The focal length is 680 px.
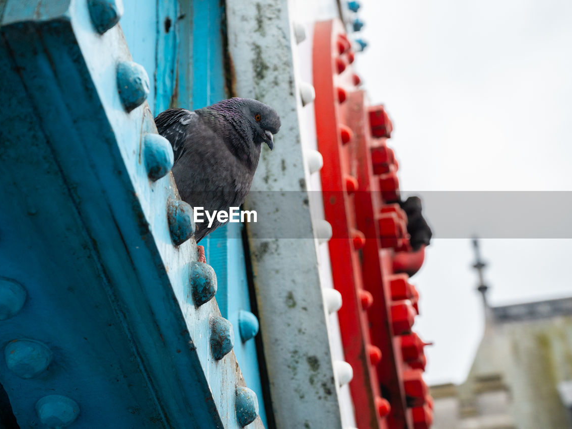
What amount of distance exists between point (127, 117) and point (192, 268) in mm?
407

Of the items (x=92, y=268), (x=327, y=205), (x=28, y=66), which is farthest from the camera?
(x=327, y=205)

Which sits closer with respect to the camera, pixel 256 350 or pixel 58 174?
pixel 58 174

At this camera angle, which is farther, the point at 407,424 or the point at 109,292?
the point at 407,424

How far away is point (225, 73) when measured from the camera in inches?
110

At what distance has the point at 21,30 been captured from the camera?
3.75 feet

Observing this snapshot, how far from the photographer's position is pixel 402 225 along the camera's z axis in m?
4.01

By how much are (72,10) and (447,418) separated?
21858 mm

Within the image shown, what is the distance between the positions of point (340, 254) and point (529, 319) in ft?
98.4

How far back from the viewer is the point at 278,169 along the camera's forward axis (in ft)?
8.96

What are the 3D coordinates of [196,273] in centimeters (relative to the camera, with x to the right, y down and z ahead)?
(-21, 14, 158)

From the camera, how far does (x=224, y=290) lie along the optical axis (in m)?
2.49

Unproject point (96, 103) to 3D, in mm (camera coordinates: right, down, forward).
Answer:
(-346, -202, 1241)

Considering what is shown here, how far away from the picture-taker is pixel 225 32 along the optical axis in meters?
2.83

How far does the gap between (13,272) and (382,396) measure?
2.63 metres

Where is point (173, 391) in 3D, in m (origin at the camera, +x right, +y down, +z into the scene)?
(-0.27, 0.42, 1.63)

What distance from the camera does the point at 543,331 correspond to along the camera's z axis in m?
30.6

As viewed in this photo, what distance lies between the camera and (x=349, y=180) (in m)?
3.48

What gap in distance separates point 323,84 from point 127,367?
7.59 feet

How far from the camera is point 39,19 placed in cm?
114

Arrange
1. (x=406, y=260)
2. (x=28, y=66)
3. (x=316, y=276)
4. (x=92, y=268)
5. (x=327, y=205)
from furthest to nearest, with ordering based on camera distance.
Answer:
1. (x=406, y=260)
2. (x=327, y=205)
3. (x=316, y=276)
4. (x=92, y=268)
5. (x=28, y=66)

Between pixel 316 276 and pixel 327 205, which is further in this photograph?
pixel 327 205

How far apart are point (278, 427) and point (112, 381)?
1135 mm
